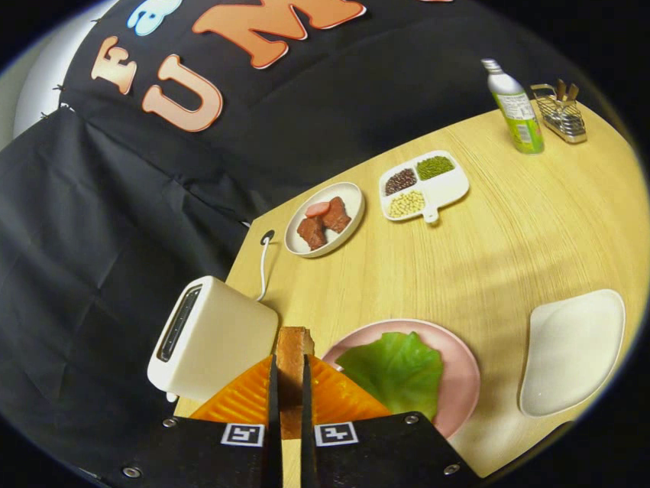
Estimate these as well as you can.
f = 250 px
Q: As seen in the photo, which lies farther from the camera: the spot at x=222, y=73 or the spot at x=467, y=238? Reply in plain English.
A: I think the spot at x=222, y=73.
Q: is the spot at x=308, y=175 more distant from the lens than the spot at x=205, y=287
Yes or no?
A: Yes
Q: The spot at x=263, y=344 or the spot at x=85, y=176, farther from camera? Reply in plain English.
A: the spot at x=85, y=176
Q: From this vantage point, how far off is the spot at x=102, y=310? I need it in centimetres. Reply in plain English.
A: That's 60.2 centimeters.
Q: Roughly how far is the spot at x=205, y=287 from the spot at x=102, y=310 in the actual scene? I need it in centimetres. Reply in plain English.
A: Roughly 70.9 centimeters in a straight line.
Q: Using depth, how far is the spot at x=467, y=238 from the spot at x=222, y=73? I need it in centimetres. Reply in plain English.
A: It's about 74.6 centimeters.
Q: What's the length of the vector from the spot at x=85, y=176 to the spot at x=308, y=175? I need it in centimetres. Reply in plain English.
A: My estimate is 96.7 centimeters.
